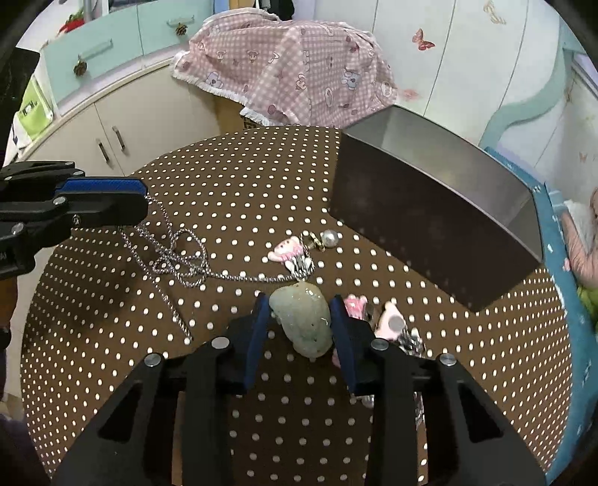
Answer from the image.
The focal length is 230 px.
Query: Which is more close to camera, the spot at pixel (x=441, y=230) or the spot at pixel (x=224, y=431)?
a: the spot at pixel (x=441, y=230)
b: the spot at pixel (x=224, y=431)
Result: b
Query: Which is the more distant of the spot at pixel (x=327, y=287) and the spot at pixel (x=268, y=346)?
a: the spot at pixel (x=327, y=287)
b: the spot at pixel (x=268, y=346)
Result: a
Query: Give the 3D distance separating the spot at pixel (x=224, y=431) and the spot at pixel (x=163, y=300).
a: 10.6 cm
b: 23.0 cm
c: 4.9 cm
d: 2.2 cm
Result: a
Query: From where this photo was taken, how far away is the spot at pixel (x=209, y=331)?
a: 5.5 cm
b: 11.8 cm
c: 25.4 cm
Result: b
